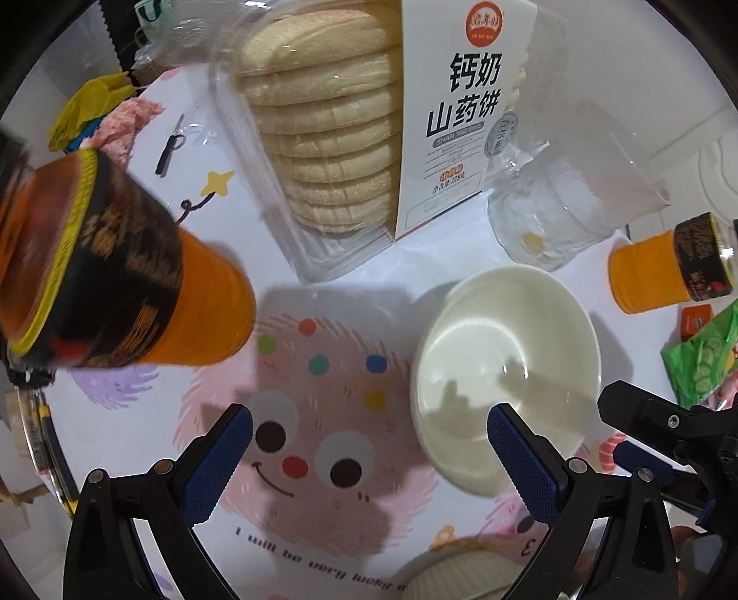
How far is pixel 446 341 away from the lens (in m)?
0.174

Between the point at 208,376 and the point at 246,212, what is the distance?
11.2cm

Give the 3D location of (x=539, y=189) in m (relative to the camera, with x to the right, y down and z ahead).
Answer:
(0.100, -0.078, 0.132)

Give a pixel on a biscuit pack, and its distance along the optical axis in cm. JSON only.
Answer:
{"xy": [369, 116], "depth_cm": 8.8}

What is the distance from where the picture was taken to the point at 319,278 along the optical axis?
0.170 metres

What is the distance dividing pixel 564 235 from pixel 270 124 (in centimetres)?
16.6

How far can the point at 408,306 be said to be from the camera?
174 millimetres

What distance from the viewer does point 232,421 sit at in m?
0.089

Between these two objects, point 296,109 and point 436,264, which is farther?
point 436,264

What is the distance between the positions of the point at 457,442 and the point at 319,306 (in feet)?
0.394

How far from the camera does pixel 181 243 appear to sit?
0.079m

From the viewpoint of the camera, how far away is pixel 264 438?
0.157 meters

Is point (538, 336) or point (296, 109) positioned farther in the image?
point (538, 336)

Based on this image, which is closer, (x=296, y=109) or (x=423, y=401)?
(x=296, y=109)

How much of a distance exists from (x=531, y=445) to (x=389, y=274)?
0.425 ft

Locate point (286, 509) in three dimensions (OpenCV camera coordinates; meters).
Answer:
(-0.055, 0.122, 0.152)

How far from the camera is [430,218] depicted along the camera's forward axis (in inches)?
6.83

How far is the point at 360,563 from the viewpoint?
0.151 metres
